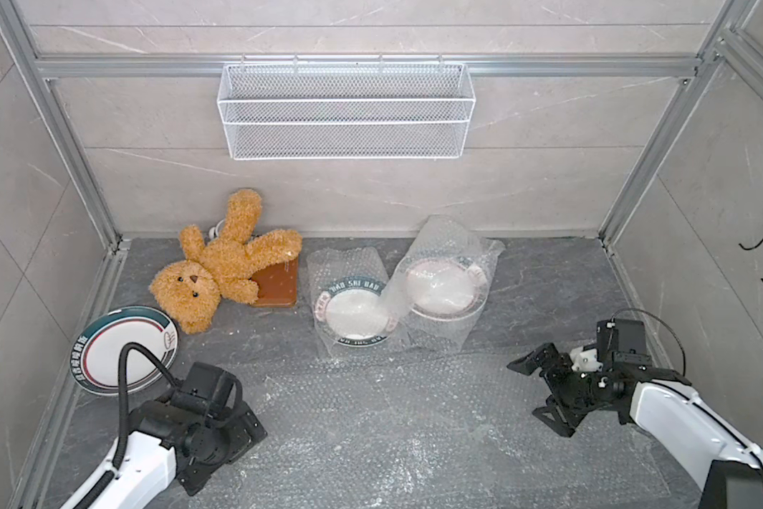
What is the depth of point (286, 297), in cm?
109.8
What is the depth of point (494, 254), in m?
1.115
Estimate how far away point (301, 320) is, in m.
1.081
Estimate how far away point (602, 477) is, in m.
0.873
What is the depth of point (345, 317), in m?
1.071
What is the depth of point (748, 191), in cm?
87.1
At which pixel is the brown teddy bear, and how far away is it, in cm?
(188, 289), 101.9 cm
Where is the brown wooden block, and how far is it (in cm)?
(278, 282), 110.7 cm
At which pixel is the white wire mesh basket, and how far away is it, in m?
(380, 102), 0.873 m
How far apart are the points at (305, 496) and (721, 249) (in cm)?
84.8
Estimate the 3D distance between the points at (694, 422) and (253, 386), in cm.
69.0
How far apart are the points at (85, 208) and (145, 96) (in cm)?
32.1
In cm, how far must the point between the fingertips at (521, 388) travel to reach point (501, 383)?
7.7
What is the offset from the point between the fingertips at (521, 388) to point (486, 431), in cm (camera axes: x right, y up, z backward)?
-5.8, -7.9, -1.1
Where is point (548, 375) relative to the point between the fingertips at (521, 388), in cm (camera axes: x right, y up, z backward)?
0.4, 4.1, 10.4
